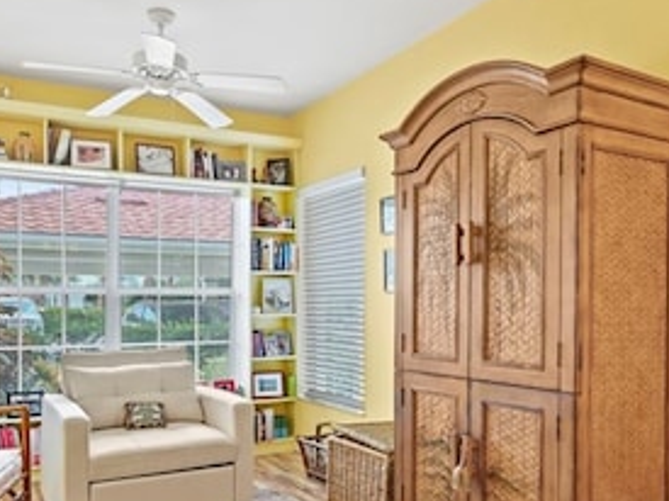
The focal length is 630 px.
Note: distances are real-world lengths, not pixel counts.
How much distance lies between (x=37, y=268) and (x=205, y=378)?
1.48m

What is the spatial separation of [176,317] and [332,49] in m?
2.22

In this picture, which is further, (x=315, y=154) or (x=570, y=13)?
(x=315, y=154)

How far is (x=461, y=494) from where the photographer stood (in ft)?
8.11

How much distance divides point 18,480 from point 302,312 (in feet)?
8.85

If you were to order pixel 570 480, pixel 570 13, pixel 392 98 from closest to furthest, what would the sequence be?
pixel 570 480 < pixel 570 13 < pixel 392 98

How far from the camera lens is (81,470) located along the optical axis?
2905 mm

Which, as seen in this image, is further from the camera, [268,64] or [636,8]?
[268,64]

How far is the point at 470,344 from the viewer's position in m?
2.51

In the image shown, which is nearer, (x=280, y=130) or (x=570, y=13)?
(x=570, y=13)

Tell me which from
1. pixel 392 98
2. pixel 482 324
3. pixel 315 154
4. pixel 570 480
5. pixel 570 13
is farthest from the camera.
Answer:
pixel 315 154

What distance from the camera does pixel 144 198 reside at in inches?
186

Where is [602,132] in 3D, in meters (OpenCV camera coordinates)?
(0.89, -0.38, 2.25)

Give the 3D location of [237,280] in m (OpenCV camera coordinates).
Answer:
(-0.79, 0.26, 5.00)

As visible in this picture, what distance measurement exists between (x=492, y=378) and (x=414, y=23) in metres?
2.20

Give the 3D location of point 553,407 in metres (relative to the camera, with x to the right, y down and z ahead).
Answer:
(0.74, 0.55, 2.17)

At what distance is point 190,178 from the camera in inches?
188

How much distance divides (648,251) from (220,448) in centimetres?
224

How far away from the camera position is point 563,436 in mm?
2120

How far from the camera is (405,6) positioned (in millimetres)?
3538

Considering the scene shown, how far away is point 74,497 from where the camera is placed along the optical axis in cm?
287

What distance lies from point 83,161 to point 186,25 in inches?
55.4

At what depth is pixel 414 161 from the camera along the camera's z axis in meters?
2.88
